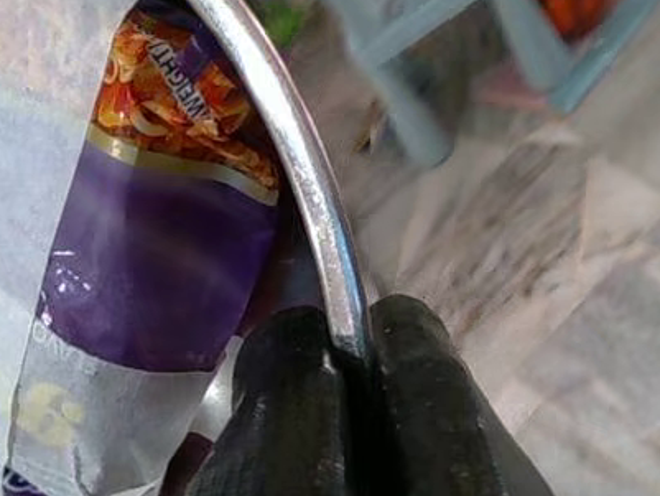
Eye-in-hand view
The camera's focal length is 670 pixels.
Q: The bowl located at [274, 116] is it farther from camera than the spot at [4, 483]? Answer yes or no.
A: No
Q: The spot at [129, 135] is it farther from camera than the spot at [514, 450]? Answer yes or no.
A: Yes
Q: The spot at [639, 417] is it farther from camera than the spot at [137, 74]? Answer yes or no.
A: Yes
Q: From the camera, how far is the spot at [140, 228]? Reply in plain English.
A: Depth: 0.101 metres.
